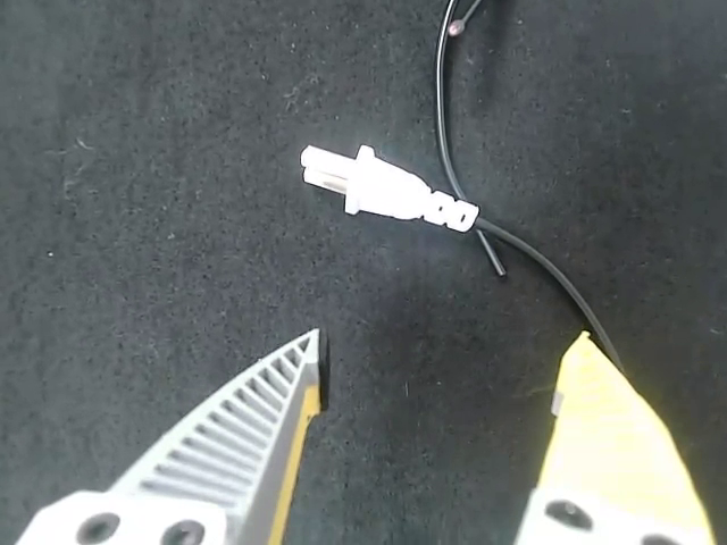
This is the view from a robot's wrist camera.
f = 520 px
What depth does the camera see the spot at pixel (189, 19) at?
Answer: Roughly 6.9 inches from the viewpoint.
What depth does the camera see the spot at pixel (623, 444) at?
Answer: Roughly 3.5 inches from the viewpoint.
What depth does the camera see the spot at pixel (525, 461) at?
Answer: Roughly 6.2 inches from the viewpoint.
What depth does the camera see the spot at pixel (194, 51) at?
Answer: Roughly 6.8 inches from the viewpoint.
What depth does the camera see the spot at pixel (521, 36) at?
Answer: Roughly 6.7 inches from the viewpoint.
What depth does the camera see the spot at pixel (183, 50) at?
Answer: Roughly 6.8 inches from the viewpoint.
